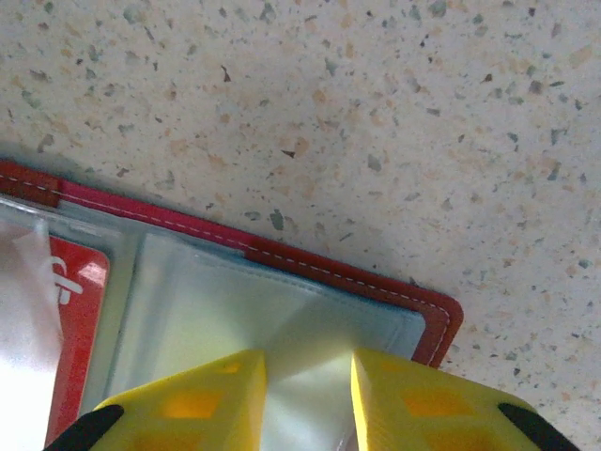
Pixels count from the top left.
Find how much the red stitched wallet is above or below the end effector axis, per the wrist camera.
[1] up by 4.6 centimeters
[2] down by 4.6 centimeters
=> [1]
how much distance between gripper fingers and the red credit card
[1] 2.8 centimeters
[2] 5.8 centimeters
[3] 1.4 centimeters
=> [2]
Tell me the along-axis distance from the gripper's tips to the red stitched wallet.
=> 0.7 centimeters
